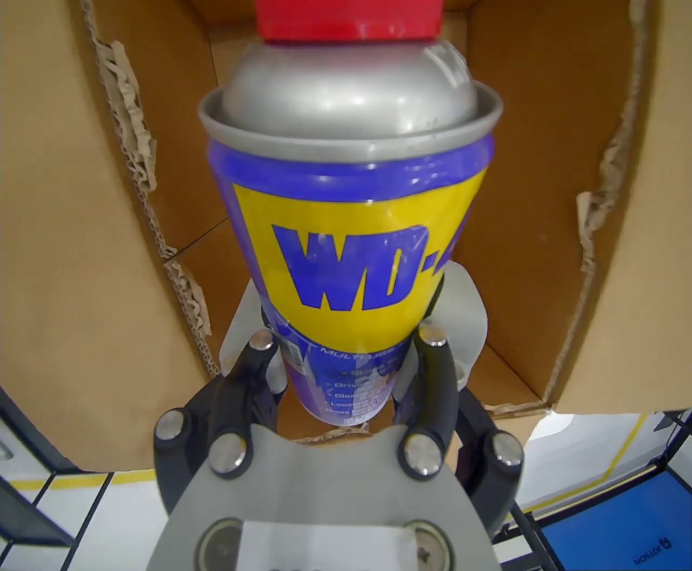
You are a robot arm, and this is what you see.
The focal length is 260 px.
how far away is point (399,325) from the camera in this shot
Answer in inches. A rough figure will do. 3 in
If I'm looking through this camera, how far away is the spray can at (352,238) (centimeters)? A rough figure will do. 5 cm
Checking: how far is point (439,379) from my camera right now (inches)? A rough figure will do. 3 in
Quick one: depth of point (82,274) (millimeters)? 109 mm
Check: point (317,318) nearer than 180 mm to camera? yes
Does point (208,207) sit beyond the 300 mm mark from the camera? no
